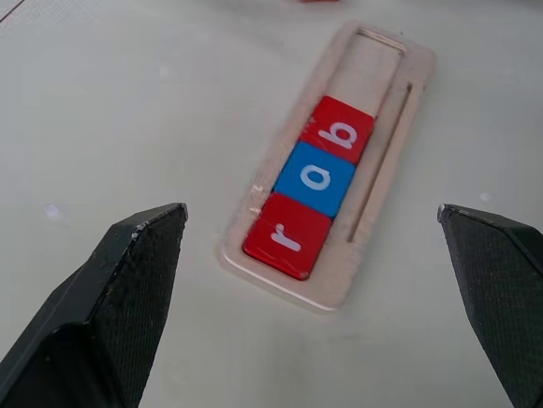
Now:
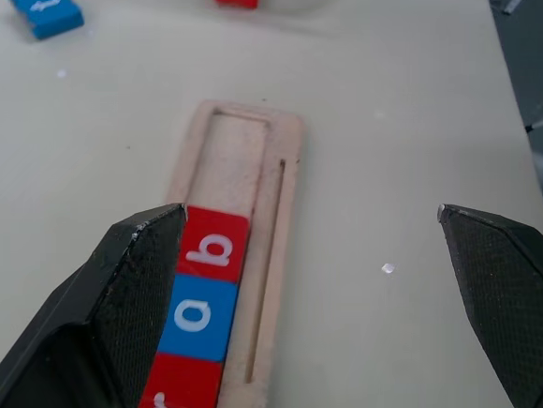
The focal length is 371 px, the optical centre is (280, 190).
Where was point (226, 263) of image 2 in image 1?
[349, 147]
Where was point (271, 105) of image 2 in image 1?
[408, 38]
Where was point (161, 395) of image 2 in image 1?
[281, 226]
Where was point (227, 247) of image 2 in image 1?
[353, 135]
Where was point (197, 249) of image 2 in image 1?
[327, 131]
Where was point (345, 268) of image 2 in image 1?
[448, 184]
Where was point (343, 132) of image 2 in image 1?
[469, 76]
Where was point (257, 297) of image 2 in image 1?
[368, 182]
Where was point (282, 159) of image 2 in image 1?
[410, 83]
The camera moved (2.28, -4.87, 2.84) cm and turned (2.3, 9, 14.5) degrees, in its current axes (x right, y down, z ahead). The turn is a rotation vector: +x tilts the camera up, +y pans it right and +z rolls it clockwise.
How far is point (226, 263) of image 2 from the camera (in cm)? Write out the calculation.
In image 1: (349, 147)
Lens distortion: small
Without the rotation = (349, 147) rotated by (-2.3, -9, -14.5) degrees = (280, 154)
Shift in y = 154 − 263 = -109 px
Pixels from centre = 154 − 190 = -36 px
Depth = (focal length × move down − pixels from centre × move ahead) ÷ shift = (371 × (-4.87) − (-36) × 2.84) ÷ (-109) = (-1806.77 − (-102.24)) ÷ (-109) = -1704.53 ÷ (-109) = 15.6 cm
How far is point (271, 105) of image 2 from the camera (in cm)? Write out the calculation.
In image 1: (408, 38)
Lens distortion: small
Without the rotation = (408, 38) rotated by (-2.3, -9, -14.5) degrees = (307, 41)
Shift in y = 41 − 105 = -64 px
Pixels from centre = 41 − 190 = -149 px
Depth = (focal length × move down − pixels from centre × move ahead) ÷ shift = (371 × (-4.87) − (-149) × 2.84) ÷ (-64) = (-1806.77 − (-423.16)) ÷ (-64) = -1383.61 ÷ (-64) = 21.6 cm
